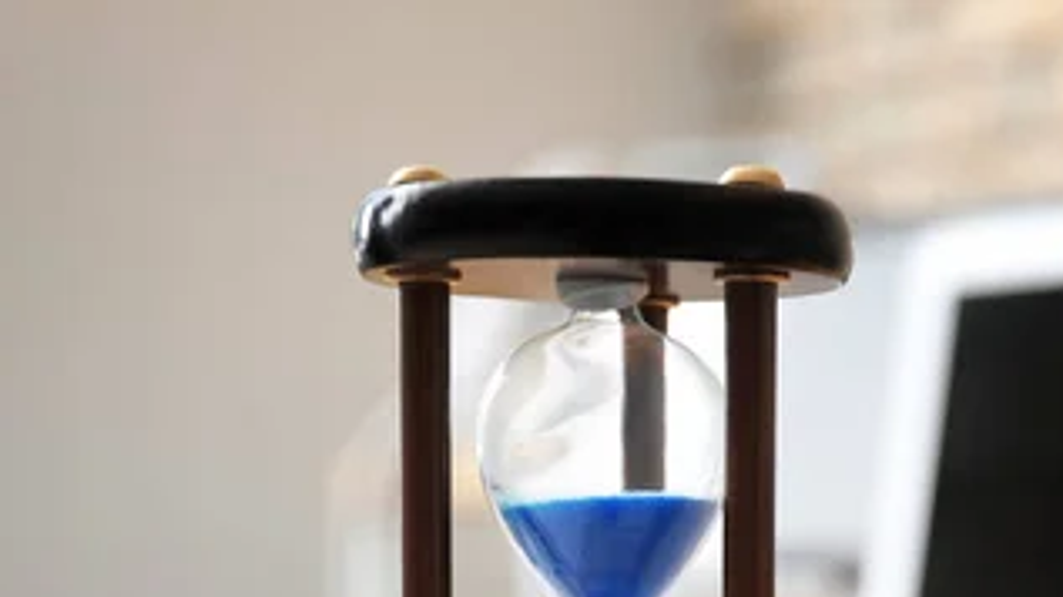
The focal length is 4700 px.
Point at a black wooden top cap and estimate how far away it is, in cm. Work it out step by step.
Position in the image: (598, 236)
Opposite edges: (357, 233), (850, 239)
Apparent size = sqrt((850 - 357)^2 + (239 - 233)^2) = 493 px
Real size ≈ 9.9 cm
Distance = focal length * real size / apparent size = 4700 * 9.9 / 493 = 94.4 cm
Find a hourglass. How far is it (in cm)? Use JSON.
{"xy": [605, 571], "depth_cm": 95.2}
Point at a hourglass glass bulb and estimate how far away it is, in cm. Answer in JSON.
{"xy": [605, 571], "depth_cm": 95.2}
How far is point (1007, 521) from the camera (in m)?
1.635
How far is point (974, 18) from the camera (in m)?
2.499
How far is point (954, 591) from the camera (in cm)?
165.2
